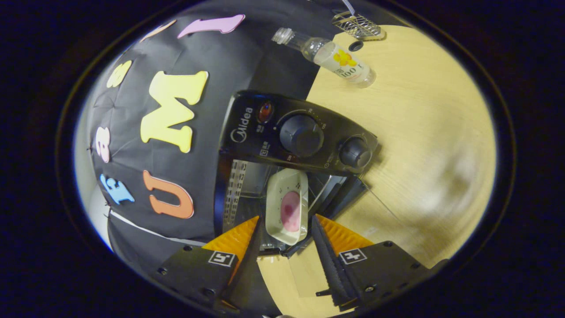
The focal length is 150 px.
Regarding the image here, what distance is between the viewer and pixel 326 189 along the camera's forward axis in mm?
213

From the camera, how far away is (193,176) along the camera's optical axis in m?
0.530

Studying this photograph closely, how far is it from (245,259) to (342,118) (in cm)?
15.4

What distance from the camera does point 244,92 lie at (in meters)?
0.086

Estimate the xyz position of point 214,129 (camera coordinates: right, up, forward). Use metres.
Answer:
(-0.251, 0.141, 0.467)

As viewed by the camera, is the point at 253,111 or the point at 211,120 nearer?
the point at 253,111

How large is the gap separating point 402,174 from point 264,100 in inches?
7.33

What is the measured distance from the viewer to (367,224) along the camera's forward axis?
158 millimetres

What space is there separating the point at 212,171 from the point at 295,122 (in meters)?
0.540

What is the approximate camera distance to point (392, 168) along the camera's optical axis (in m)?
0.151

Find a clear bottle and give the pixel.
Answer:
(328, 55)

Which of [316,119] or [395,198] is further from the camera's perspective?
[395,198]

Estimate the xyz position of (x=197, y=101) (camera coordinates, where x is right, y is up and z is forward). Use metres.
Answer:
(-0.309, 0.254, 0.401)

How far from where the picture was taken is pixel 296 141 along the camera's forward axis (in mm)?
105

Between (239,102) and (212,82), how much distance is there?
1.496ft

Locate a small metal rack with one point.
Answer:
[356,24]

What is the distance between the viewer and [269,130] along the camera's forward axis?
0.106m

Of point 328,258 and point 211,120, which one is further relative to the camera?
point 211,120

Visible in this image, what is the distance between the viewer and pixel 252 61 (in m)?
0.366
